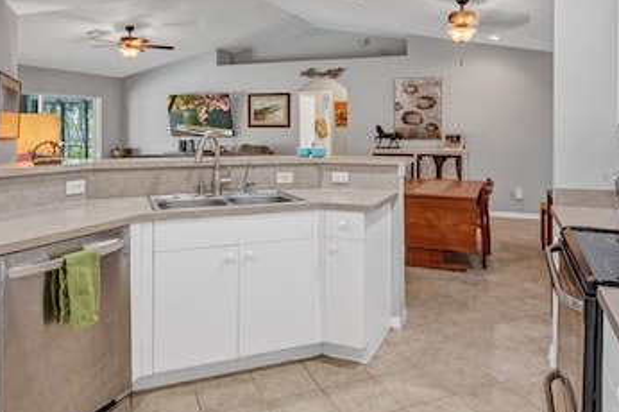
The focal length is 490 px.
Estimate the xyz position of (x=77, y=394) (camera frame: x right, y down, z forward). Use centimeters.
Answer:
(-92, 73, 205)

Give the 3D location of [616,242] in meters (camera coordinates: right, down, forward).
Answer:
(1.08, 0.12, 1.75)

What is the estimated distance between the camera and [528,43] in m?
6.30

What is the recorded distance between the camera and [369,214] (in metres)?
2.64

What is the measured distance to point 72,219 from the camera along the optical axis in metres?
2.11

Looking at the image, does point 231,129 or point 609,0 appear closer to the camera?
point 609,0

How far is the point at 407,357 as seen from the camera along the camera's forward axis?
2836 mm

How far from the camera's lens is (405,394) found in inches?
96.5

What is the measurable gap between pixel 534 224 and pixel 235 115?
207 inches

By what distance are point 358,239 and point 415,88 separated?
548 cm

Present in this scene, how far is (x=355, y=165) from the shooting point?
3127 millimetres

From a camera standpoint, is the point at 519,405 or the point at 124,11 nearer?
the point at 519,405

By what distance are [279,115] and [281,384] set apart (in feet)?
21.4

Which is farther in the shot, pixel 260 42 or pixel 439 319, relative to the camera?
pixel 260 42

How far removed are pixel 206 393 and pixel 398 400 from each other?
0.91m

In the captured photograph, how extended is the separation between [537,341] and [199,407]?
78.3 inches

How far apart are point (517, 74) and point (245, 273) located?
5.98m

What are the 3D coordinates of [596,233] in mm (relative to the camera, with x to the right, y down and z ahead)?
(1094, 95, 1891)

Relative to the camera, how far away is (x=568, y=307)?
5.18 ft

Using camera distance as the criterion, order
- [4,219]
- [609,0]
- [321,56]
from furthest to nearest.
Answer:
[321,56], [609,0], [4,219]

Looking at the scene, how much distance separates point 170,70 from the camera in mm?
9301

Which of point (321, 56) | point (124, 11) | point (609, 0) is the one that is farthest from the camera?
point (321, 56)

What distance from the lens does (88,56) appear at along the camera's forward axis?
25.6ft
